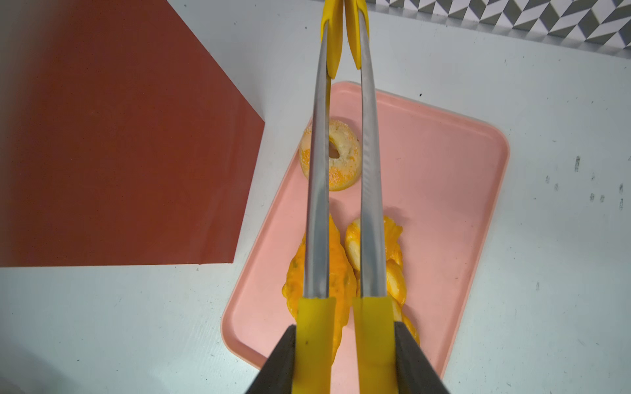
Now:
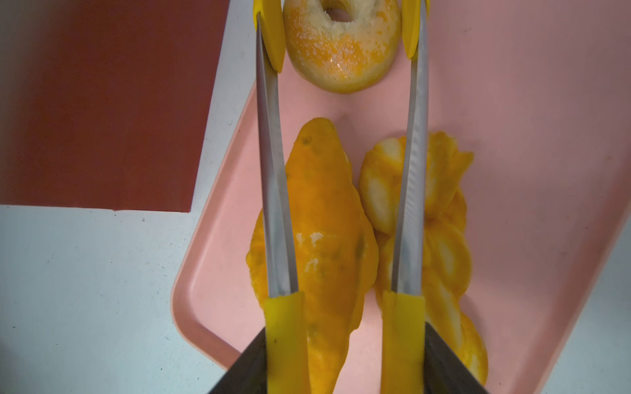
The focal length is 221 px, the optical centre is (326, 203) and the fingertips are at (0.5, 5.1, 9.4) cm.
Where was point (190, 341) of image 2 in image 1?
[234, 352]
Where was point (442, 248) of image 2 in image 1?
[390, 278]
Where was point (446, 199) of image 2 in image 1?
[390, 250]
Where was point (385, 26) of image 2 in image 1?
[354, 163]
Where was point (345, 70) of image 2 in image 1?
[333, 182]
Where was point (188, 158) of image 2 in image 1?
[236, 228]
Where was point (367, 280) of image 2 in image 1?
[351, 297]
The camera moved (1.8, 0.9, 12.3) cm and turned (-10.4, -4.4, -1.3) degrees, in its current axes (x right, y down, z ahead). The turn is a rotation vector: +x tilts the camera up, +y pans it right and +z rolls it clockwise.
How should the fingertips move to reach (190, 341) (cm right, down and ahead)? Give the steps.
Same point in image 1: (234, 352)
Lens distortion: small
With the camera's turn undone = (234, 352) rotated by (10.4, 4.4, 1.3) degrees = (258, 295)
Disparity in x = 258 − 190 = 68 px
Pixels from centre = 258 − 326 = -68 px
Depth = (focal length × move right − pixels from centre × move ahead) / disparity = (221 × 1.8 − (-68) × 12.3) / 68 = (397.8 − (-836.4)) / 68 = 1234.2 / 68 = 18.2 cm
Right of the camera ≈ -11.4 cm
Down from the camera ≈ 10.7 cm
Offset = (right, down, depth) − fingertips = (-11.4, 10.7, 18.2) − (0.5, 5.1, 9.4) = (-11.9, 5.6, 8.8) cm
If I closed now, would that point be between the fingertips? no
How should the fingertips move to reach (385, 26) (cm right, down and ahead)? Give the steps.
Same point in image 1: (354, 163)
Lens distortion: small
With the camera's turn undone = (354, 163) rotated by (10.4, 4.4, 1.3) degrees = (375, 120)
Disparity in y = 120 − 26 = 94 px
Pixels from centre = 120 − 203 = -83 px
Depth = (focal length × move down − pixels from centre × move ahead) / disparity = (221 × 0.9 − (-83) × 12.3) / 94 = (198.9 − (-1020.9)) / 94 = 1219.8 / 94 = 13.0 cm
Right of the camera ≈ 3.4 cm
Down from the camera ≈ -9.8 cm
Offset = (right, down, depth) − fingertips = (3.4, -9.8, 13.0) − (0.5, 5.1, 9.4) = (2.9, -14.9, 3.6) cm
If I closed now, would that point be between the fingertips? no
